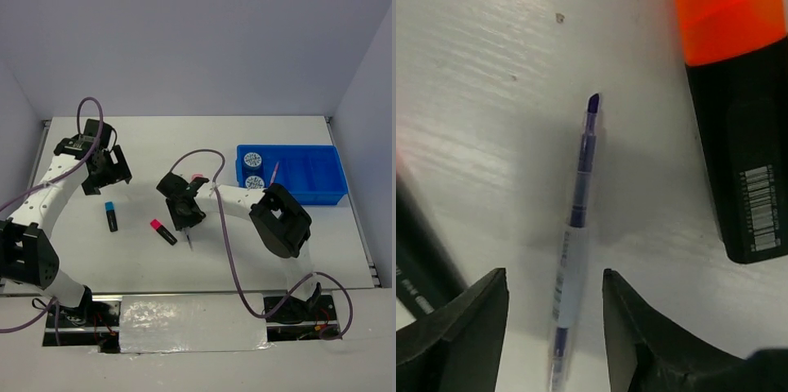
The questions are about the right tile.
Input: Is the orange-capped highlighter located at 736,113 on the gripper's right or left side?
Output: right
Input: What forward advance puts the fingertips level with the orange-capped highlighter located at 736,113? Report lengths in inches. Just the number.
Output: 0.8
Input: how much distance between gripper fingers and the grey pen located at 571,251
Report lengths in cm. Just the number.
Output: 1.8
